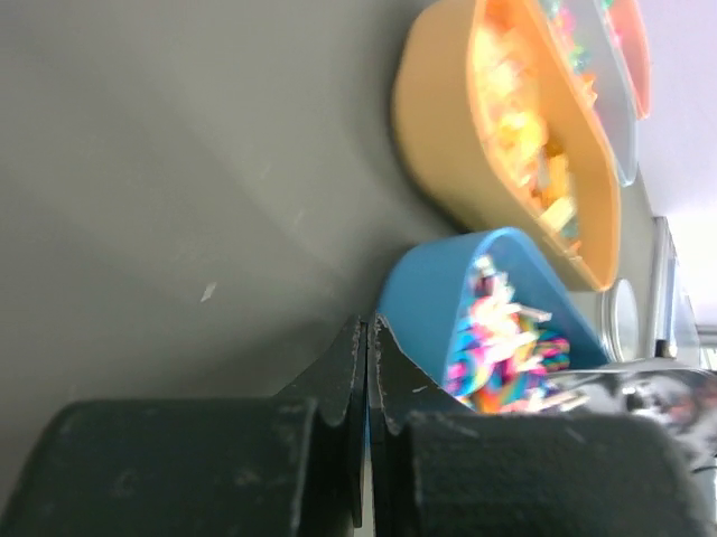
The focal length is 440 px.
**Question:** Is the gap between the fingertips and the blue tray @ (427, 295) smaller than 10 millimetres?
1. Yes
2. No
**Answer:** 2

